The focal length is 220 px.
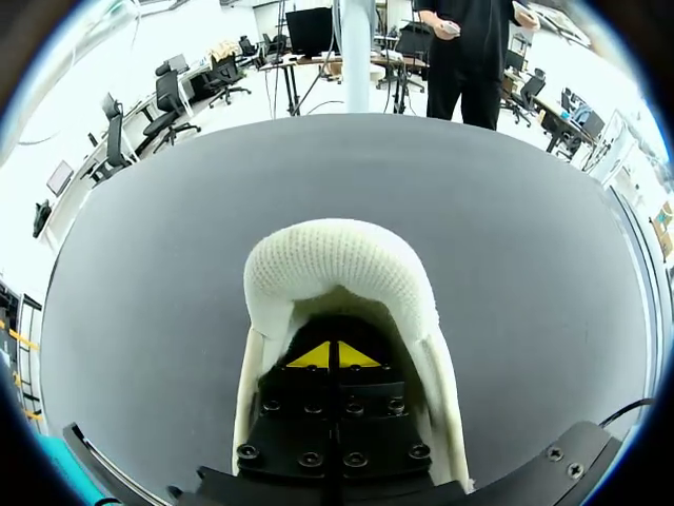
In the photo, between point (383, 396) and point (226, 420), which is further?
point (226, 420)

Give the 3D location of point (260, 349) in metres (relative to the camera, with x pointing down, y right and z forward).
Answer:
(0.031, -0.025, 0.068)

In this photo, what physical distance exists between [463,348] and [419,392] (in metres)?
0.094

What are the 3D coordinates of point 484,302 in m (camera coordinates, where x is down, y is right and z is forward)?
(0.036, 0.123, 0.150)

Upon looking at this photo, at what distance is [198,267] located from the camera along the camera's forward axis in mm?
181

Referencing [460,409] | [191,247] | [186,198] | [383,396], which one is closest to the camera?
[383,396]

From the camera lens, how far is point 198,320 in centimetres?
15.6

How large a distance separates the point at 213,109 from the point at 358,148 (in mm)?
3499

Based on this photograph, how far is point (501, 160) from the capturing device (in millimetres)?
247

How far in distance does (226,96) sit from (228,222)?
3.540 m

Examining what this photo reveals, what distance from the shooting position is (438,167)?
0.232 meters

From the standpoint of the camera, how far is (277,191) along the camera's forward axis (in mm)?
221

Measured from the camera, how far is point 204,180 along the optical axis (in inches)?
9.69

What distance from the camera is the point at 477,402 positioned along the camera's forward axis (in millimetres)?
112

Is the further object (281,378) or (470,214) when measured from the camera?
(470,214)

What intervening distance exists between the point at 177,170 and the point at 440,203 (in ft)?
1.245

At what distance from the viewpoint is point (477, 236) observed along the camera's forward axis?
182 millimetres

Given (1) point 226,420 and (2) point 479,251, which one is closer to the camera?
(1) point 226,420

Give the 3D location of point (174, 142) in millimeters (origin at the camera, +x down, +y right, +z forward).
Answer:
(-1464, -2034, 1982)

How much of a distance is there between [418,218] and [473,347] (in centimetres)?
12.3

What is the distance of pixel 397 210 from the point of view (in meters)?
0.200

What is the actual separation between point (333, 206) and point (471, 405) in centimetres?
20.7

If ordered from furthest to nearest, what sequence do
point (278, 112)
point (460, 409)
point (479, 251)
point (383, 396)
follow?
point (278, 112) → point (479, 251) → point (460, 409) → point (383, 396)
